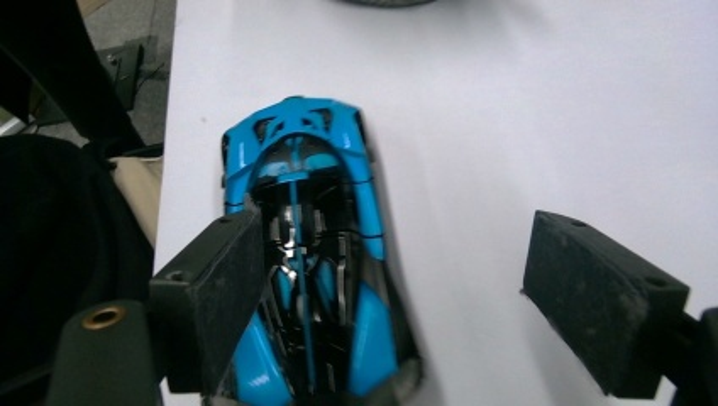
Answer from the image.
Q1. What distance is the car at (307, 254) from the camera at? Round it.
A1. About 13 centimeters

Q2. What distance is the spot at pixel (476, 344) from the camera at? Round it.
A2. About 14 centimeters

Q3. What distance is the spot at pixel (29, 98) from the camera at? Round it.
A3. About 112 centimeters

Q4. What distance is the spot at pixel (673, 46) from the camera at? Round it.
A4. About 21 centimeters

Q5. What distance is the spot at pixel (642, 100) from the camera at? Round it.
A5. About 19 centimeters

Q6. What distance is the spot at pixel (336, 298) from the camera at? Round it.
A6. About 13 centimeters

